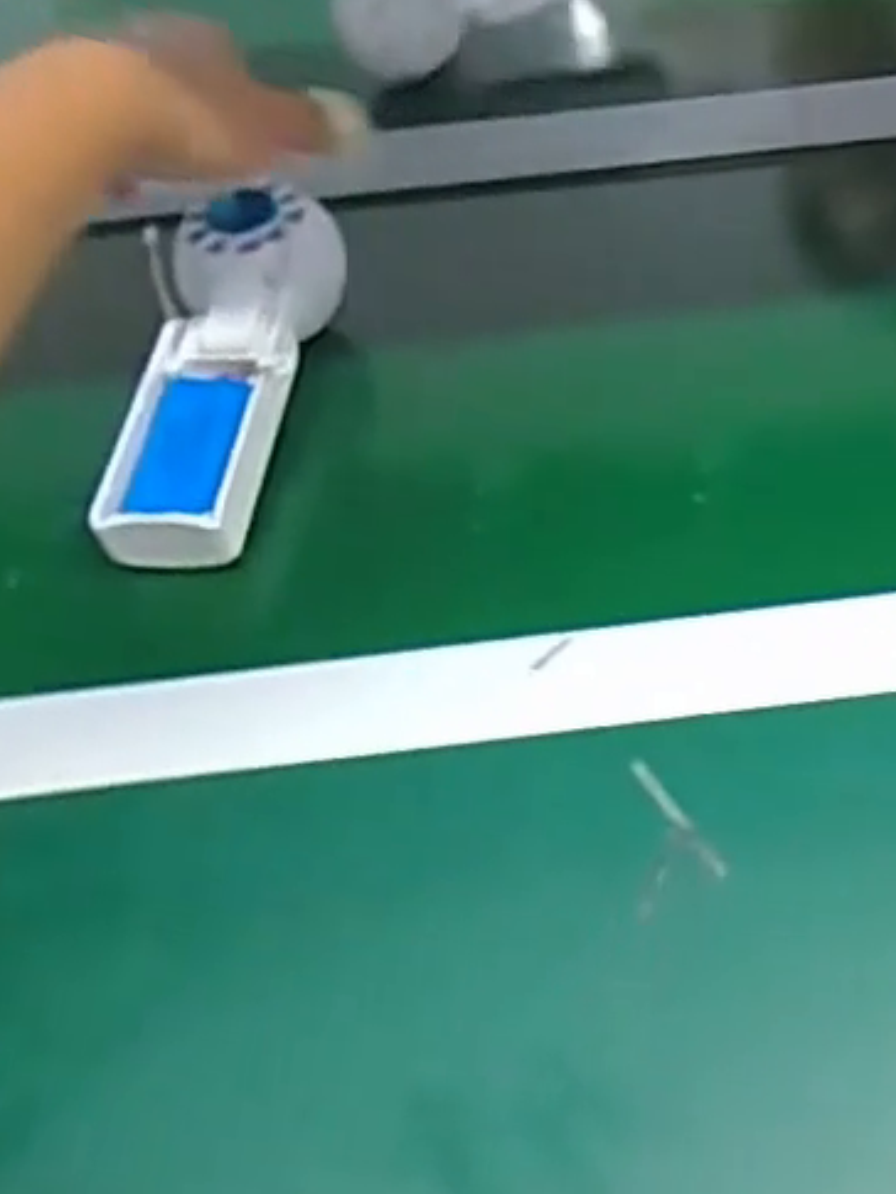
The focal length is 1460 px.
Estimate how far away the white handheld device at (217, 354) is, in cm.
53.9
